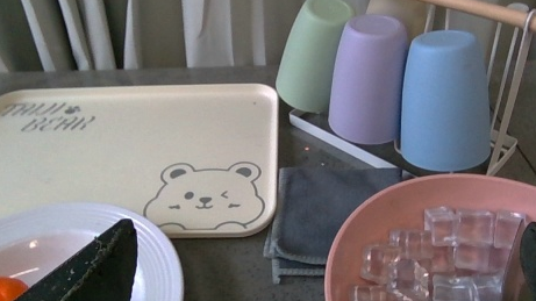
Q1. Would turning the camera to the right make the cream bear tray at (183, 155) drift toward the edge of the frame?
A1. yes

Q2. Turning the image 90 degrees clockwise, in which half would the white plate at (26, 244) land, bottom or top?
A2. top

